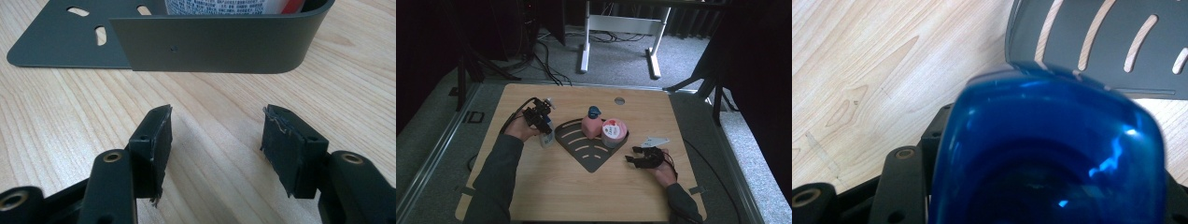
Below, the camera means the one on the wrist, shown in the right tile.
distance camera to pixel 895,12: 0.20 m
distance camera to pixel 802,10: 0.21 m
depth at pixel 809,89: 0.21 m
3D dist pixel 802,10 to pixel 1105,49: 0.30 m
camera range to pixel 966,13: 0.20 m
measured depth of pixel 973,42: 0.19 m
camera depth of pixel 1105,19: 0.18 m
